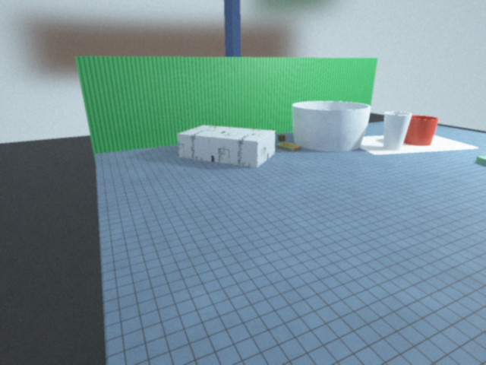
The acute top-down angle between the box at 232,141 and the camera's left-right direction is 24°.
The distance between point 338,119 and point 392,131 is 16.5 cm.
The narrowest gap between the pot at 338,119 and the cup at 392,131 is 4.0 cm.
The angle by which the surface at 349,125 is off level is 86°.
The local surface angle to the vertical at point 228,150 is 0°.
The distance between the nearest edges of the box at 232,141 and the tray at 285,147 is 4.9 cm.
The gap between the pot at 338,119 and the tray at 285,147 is 1.7 cm.
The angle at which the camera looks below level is 21°.
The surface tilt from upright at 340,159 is 90°.
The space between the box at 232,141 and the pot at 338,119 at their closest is 10.3 cm.
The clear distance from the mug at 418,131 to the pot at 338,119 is 12.4 cm.
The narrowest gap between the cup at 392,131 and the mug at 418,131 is 4.9 cm.
